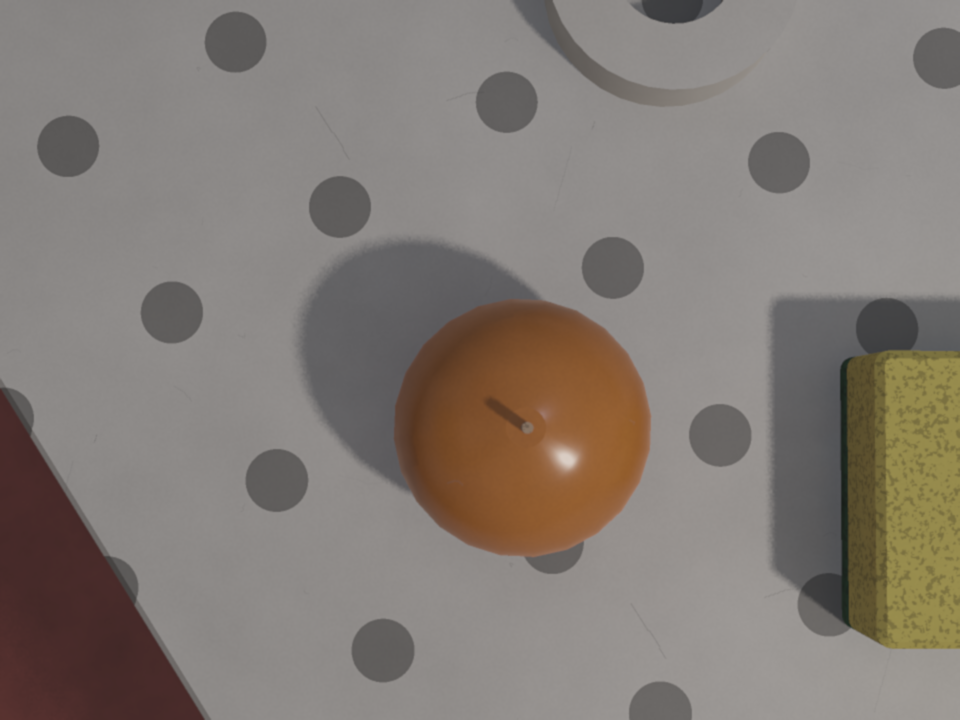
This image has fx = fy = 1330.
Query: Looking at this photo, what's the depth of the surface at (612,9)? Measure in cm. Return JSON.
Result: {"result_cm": 34.5}
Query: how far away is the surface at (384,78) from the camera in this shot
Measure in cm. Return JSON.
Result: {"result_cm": 36.4}
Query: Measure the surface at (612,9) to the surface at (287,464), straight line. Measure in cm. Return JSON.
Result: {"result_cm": 14.8}
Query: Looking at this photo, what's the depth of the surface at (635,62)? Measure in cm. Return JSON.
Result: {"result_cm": 34.5}
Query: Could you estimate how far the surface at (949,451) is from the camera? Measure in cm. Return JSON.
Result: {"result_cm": 32.4}
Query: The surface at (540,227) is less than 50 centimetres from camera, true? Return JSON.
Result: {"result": true}
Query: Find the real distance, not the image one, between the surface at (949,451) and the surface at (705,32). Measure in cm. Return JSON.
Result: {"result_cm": 12.3}
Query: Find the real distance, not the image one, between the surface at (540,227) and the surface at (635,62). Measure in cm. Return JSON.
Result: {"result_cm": 5.0}
